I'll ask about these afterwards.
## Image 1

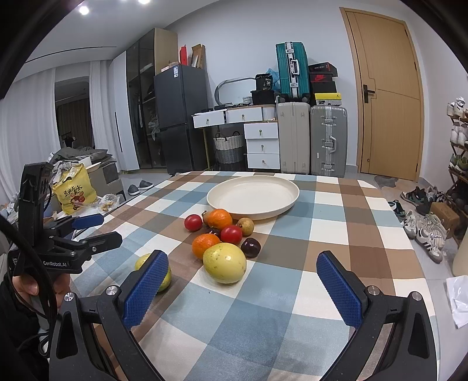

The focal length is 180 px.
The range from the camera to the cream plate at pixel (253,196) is 41 centimetres.
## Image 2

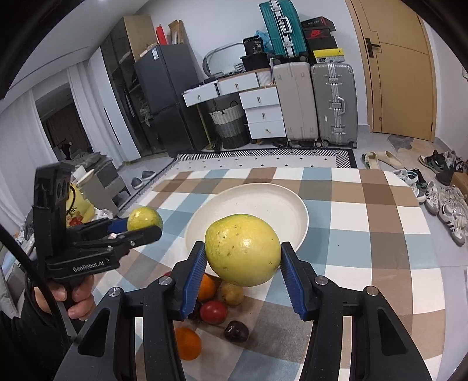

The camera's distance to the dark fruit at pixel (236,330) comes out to 15 centimetres.
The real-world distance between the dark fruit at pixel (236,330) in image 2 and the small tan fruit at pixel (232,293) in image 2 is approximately 5 centimetres.
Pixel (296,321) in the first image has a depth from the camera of 15 centimetres.
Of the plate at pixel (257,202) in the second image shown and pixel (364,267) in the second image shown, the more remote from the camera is the plate at pixel (257,202) in the second image shown.
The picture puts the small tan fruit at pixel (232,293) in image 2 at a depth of 19 centimetres.
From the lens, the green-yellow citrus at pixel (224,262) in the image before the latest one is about 18 centimetres away.
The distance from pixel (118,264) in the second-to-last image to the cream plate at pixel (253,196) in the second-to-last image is 31 centimetres.
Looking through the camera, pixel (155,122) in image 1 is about 220 centimetres away.
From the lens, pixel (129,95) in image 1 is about 213 centimetres away.
